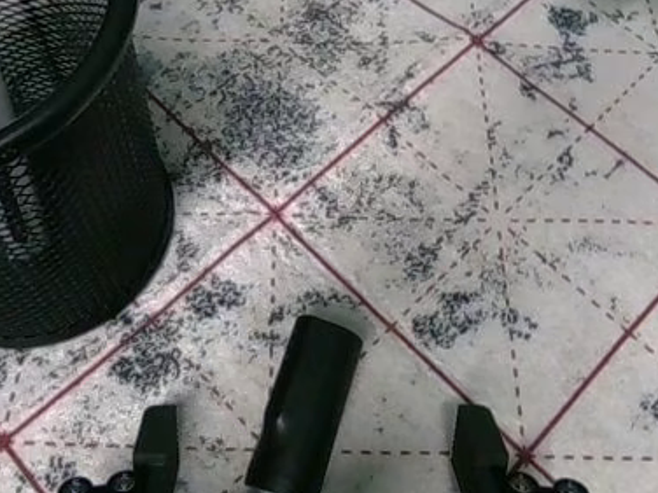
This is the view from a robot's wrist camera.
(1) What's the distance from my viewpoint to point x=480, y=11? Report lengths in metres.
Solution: 0.256 m
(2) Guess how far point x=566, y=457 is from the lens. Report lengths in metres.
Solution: 0.193 m
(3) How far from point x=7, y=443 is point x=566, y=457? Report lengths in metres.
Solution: 0.150 m
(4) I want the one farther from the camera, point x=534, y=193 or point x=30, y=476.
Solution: Point x=534, y=193
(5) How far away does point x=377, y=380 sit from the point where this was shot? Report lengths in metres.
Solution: 0.197 m
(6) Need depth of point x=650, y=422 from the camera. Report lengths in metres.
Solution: 0.199 m
